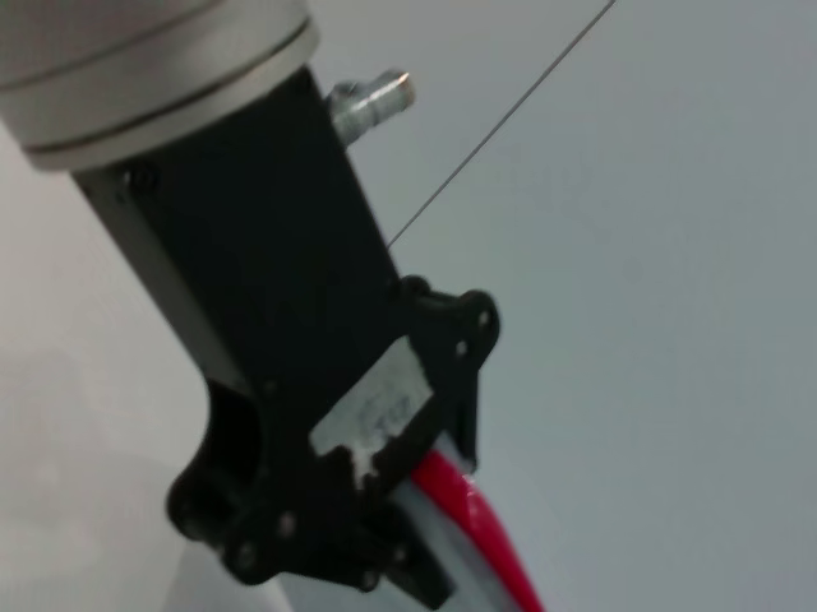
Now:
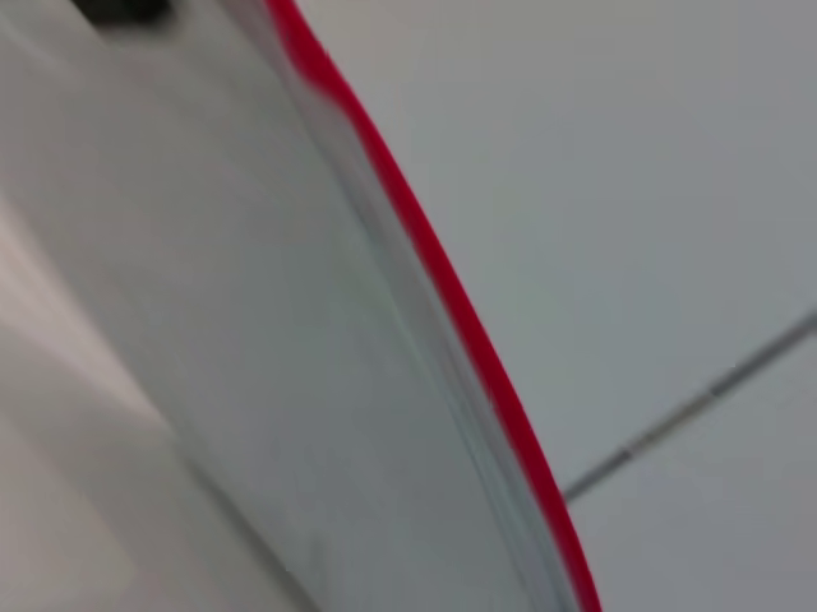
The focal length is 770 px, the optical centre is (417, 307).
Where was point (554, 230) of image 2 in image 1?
[727, 550]
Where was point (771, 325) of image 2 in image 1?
out of view
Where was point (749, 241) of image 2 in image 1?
out of view
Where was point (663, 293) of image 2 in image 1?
out of view
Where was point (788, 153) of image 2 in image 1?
out of view
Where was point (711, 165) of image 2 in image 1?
out of view
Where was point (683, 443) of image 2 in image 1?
out of view
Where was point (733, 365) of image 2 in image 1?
out of view
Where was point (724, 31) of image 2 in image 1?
out of view
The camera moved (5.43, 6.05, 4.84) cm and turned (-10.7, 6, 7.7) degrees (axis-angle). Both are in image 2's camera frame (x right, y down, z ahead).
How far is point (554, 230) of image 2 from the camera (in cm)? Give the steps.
In image 1: (727, 550)
Lens distortion: small
Without the rotation = (727, 550) rotated by (10.7, -6, -7.7) degrees = (646, 359)
Parallax in y = 359 - 230 = 129 px
Pixels from centre = 359 - 307 = 52 px
Depth = (focal length * move down - pixels from centre * move ahead) / parallax = (770 * 6.05 - 52 * 4.84) / 129 = (4658.5 - 251.68) / 129 = 4406.82 / 129 = 34.2 cm
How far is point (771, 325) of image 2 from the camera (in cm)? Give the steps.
In image 1: out of view, so can't triangulate
Depth by eye ~ 31.0 cm
